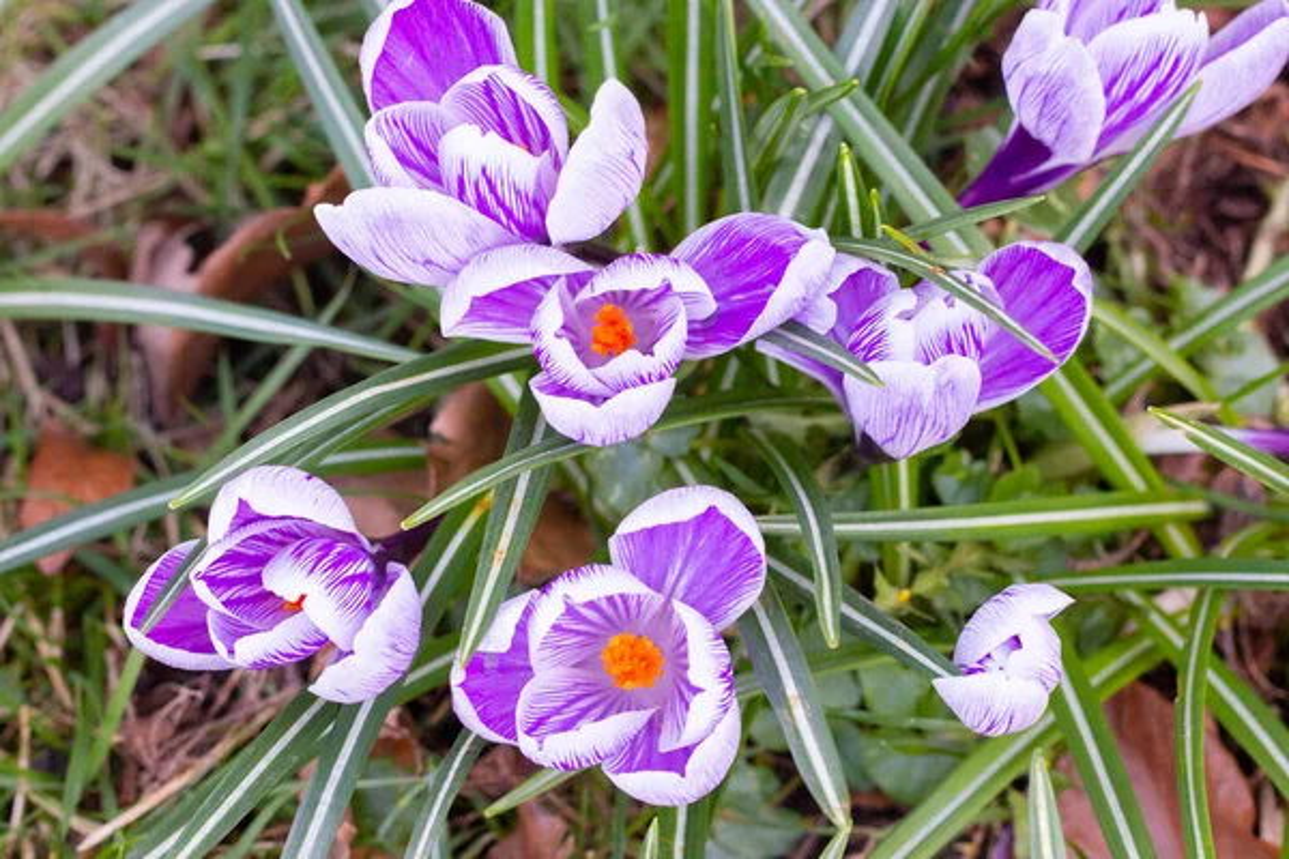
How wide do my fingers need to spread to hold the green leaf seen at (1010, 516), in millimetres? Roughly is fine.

6 mm

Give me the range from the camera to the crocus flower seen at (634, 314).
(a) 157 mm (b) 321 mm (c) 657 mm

(b)

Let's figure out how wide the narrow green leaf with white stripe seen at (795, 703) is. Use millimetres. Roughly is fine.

7 mm

